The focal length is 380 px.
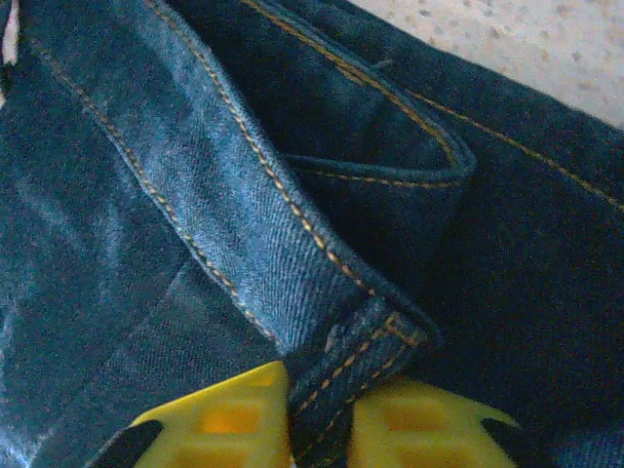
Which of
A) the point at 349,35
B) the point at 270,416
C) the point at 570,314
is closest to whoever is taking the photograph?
the point at 270,416

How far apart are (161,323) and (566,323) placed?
11.0 centimetres

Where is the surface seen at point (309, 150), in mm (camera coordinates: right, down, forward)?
(-1, -27, 118)

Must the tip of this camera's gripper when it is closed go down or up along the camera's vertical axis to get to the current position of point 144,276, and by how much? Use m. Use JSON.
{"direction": "up", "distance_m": 0.023}

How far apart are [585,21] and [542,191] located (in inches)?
1.75

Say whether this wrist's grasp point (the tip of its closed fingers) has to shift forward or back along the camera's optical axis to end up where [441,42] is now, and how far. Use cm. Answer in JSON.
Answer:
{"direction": "forward", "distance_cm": 2.0}

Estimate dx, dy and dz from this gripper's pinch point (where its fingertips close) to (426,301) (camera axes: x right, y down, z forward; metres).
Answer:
(0.029, -0.018, 0.008)

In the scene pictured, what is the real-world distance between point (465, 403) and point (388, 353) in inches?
0.62

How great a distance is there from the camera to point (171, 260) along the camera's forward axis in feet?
0.38

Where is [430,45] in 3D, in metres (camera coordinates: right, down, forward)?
(0.035, -0.058, 0.114)

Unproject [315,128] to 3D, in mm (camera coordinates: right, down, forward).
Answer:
(1, -34, 119)

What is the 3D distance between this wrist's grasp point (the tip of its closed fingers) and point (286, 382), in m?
0.02

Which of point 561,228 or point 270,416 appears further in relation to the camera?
point 561,228

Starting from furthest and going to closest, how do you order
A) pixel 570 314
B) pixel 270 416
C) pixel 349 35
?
pixel 349 35, pixel 570 314, pixel 270 416

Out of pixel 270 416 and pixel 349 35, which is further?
pixel 349 35

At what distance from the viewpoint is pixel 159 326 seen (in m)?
0.12

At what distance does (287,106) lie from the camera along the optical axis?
12.3cm

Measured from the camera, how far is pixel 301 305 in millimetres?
80

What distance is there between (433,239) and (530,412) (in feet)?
0.16

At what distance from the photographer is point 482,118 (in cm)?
10.3

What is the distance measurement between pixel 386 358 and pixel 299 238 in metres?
0.03

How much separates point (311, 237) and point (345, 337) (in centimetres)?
2.1

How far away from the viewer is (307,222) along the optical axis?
0.08 metres

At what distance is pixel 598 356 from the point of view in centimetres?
9.1

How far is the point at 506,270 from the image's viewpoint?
97 mm

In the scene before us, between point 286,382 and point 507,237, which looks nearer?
point 286,382

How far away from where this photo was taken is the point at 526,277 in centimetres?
9.6
